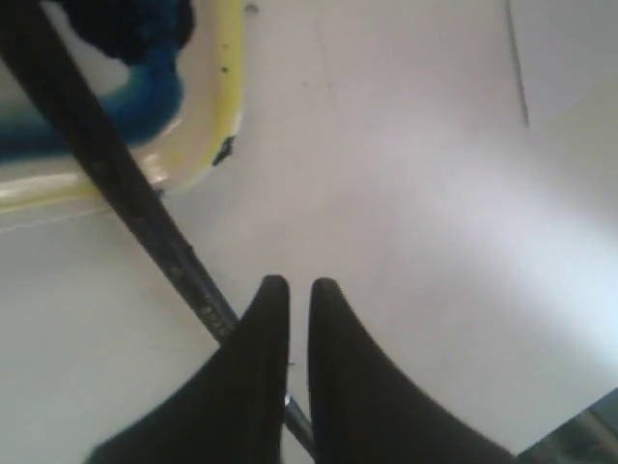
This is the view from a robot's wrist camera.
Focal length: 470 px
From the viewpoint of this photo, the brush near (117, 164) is 5.4 in away.
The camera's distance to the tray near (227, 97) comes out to 5.9 in.
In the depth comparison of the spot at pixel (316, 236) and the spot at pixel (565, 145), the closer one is the spot at pixel (316, 236).
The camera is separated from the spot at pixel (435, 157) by 8.2 in.
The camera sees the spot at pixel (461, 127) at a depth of 8.1 in.
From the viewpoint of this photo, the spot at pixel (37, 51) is 4.7 in away.
